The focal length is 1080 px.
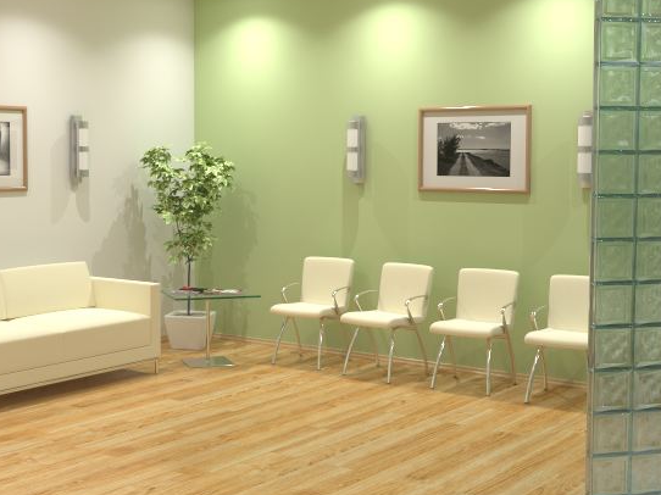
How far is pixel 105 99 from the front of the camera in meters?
9.51

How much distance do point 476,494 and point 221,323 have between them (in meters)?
5.05

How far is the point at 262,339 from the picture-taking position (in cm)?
1019

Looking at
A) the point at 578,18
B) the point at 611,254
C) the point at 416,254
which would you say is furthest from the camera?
the point at 416,254

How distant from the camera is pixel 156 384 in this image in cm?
836

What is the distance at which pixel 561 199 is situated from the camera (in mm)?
8441

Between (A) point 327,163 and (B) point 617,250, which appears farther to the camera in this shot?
(A) point 327,163

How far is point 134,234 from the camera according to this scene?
32.5 feet

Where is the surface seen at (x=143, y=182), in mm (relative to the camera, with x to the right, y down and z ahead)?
(-1743, -608, 9972)

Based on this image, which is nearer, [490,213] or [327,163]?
[490,213]

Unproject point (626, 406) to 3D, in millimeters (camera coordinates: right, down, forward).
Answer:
(1363, 734, 5123)

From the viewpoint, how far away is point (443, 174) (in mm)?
9002

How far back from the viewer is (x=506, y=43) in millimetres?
8607

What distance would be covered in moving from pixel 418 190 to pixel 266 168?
1.64m

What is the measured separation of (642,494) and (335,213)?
488cm

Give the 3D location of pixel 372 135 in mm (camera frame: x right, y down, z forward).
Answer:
(361, -966, 9365)

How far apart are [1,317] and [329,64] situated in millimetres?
3593

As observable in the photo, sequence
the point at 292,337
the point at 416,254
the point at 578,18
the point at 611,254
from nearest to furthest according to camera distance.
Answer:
the point at 611,254 < the point at 578,18 < the point at 416,254 < the point at 292,337

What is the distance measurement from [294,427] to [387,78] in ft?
11.3

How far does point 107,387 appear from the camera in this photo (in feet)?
27.1

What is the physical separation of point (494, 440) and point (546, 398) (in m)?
1.35

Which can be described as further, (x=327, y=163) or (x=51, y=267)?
(x=327, y=163)

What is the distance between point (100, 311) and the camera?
8.63 meters
